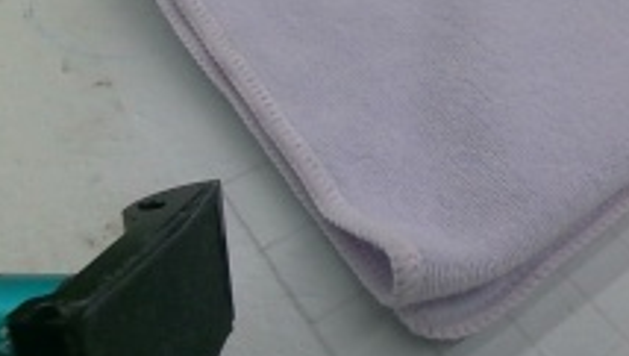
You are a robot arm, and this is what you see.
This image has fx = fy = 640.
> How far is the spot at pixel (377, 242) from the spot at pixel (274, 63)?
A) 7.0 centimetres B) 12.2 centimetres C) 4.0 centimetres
A) 7.0 centimetres
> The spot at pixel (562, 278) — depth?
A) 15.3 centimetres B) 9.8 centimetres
A) 15.3 centimetres
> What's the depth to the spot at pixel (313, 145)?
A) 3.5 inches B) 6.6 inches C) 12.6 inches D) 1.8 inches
B) 6.6 inches
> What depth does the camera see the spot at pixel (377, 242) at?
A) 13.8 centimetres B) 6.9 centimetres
A) 13.8 centimetres
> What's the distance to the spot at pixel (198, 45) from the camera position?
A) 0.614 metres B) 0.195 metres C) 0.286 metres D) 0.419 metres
B) 0.195 metres
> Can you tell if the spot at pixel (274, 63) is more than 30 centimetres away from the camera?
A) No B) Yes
A) No
